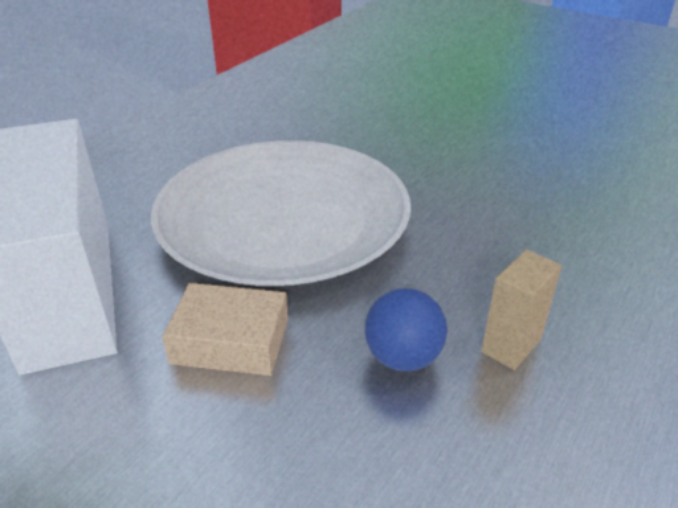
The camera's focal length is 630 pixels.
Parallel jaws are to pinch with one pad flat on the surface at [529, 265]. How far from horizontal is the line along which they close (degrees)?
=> About 90°.
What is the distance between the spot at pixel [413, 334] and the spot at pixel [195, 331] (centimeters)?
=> About 11 centimeters.
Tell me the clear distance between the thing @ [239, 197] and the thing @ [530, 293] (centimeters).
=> About 8 centimeters.
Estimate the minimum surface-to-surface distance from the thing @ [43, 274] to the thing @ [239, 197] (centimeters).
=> About 3 centimeters.
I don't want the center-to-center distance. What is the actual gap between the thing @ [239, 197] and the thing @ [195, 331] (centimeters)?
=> About 1 centimeter.
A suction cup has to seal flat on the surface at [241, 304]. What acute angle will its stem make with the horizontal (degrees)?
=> About 90°.
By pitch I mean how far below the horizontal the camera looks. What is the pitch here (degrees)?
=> About 38°.
